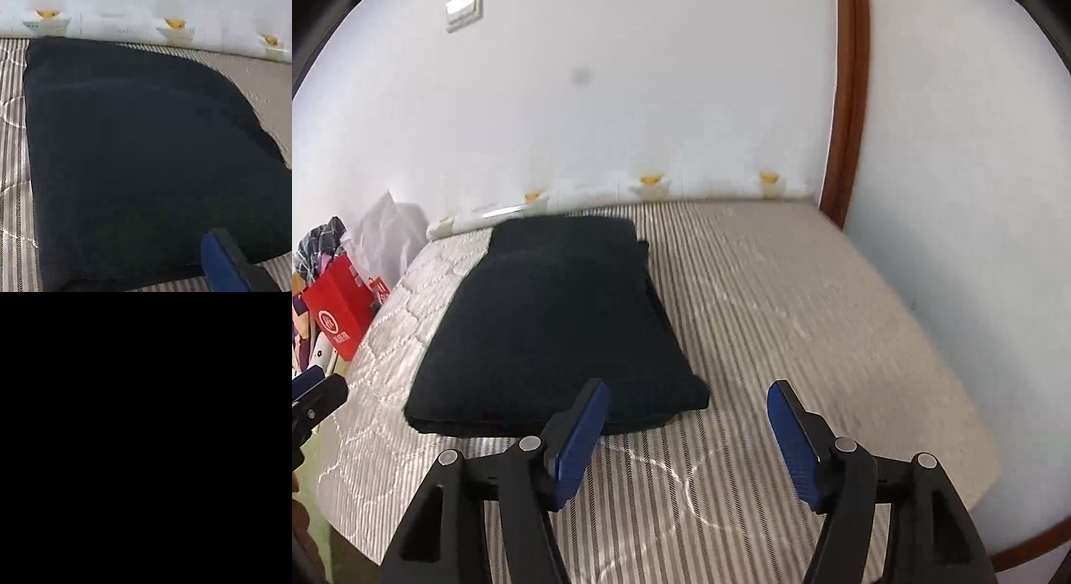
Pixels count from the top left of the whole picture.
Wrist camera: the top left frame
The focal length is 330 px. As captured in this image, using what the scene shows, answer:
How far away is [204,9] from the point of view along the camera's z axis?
0.654 meters

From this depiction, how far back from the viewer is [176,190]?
0.280m

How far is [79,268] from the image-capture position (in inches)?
8.60

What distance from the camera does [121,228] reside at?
0.809ft

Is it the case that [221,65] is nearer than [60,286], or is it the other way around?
[60,286]

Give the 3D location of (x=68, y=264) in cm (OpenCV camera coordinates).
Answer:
(-5.2, 8.3, 22.1)

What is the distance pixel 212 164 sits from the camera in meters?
0.310

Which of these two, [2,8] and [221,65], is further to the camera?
[221,65]

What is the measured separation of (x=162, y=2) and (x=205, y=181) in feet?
1.481

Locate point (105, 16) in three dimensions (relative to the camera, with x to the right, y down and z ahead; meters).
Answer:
(-0.070, -0.241, 0.592)

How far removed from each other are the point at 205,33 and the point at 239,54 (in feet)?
0.323

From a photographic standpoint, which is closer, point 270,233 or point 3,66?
point 270,233

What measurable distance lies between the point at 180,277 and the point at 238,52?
579mm

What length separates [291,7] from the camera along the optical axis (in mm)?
701

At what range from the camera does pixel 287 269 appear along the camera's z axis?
31.0cm

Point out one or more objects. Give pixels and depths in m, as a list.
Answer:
- dark garment (154,158): 0.308 m

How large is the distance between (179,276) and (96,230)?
0.085 meters

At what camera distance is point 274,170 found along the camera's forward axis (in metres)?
0.319
